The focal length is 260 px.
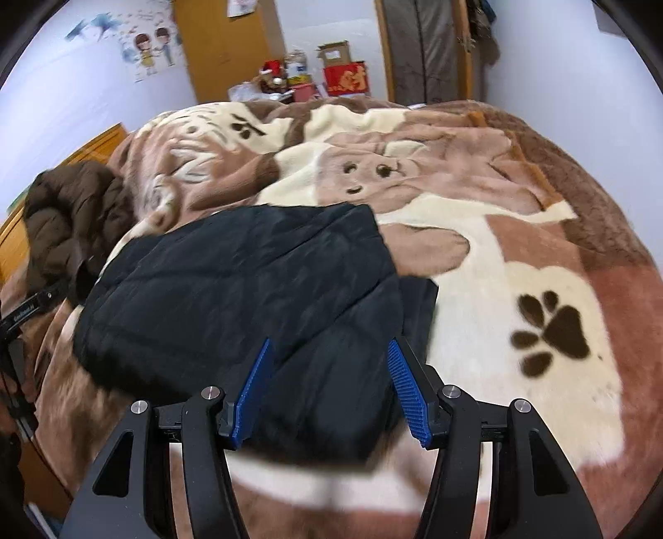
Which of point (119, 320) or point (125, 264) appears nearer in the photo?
point (119, 320)

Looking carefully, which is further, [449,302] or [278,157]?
[278,157]

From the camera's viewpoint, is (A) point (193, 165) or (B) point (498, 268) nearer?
(B) point (498, 268)

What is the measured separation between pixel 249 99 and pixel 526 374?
2.019 metres

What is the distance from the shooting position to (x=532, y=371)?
0.641 ft

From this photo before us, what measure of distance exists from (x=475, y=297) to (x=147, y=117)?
2151 mm

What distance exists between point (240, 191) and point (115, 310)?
15.38 inches

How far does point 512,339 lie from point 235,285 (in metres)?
0.293

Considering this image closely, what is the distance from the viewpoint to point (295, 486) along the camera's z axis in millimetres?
179

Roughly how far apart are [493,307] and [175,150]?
74.2 centimetres

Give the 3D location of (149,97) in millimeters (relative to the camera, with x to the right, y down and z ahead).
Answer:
(-1361, -1364, 1182)

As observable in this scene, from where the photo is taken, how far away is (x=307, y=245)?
245mm

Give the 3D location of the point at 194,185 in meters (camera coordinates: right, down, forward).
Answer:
(-0.337, -0.229, 0.541)

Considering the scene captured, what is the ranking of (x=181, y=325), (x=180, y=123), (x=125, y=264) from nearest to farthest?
(x=181, y=325) < (x=125, y=264) < (x=180, y=123)

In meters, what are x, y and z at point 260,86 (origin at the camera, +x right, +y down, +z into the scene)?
(-0.529, -1.468, 1.491)

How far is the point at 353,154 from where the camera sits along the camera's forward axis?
0.523 m

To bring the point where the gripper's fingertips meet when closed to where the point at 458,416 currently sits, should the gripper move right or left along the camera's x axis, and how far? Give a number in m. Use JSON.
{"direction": "right", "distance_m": 0.040}

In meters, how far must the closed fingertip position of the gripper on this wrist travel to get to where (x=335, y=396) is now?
0.057

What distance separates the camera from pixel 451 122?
1.935ft

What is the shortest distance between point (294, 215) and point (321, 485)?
281 mm

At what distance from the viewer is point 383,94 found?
6.639ft

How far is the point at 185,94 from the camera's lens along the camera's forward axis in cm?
154.8

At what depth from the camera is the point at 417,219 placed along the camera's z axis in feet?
1.224

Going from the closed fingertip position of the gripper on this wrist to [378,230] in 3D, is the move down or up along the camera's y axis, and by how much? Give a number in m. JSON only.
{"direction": "up", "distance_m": 0.087}

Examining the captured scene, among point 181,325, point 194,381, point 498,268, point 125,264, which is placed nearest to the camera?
point 194,381

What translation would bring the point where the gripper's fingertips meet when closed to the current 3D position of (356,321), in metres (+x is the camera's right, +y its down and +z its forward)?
(0.019, -0.003, 0.063)

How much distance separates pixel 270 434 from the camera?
16.0cm
